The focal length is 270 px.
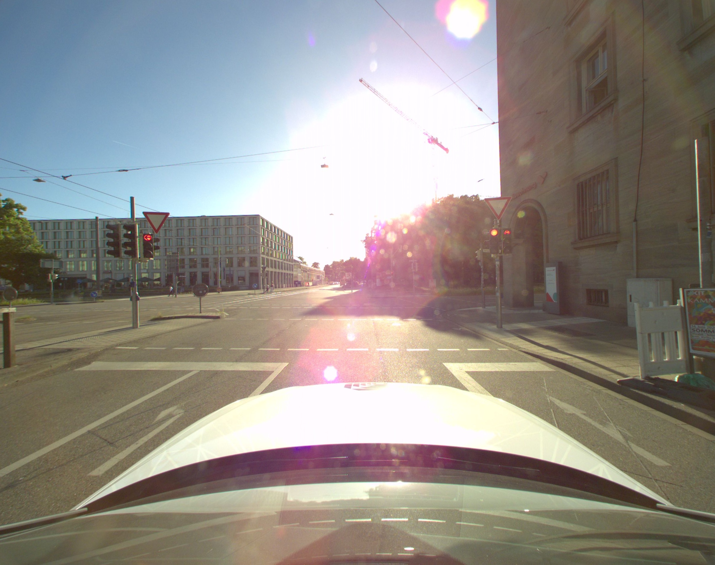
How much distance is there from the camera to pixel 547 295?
1052cm

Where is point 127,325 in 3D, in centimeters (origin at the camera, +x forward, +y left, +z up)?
(1037, 911, -169)

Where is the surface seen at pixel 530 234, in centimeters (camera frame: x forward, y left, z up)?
(1370, -862, 234)

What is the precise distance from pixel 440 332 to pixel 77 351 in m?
9.12

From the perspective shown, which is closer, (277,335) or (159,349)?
(159,349)

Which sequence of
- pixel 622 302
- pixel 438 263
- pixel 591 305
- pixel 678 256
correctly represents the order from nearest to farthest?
pixel 678 256 → pixel 622 302 → pixel 591 305 → pixel 438 263

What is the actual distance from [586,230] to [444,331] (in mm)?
5975

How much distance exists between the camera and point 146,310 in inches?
658

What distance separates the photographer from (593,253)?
8680mm

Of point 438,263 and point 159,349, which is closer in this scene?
point 159,349

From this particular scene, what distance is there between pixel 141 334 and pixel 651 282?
14069mm

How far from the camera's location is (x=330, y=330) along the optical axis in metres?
8.76

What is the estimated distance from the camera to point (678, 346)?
3688mm

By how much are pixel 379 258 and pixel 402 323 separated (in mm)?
37722

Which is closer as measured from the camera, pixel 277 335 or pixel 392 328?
pixel 277 335

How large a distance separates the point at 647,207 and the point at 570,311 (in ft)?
13.3

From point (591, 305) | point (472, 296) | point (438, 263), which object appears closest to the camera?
point (591, 305)

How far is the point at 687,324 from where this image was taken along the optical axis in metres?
3.62

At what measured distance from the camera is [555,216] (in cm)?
1037

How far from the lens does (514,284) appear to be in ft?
44.4

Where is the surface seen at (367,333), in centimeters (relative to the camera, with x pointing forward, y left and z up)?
(810, -14, -158)

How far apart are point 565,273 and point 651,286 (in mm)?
3295

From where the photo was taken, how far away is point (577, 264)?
9.43 m
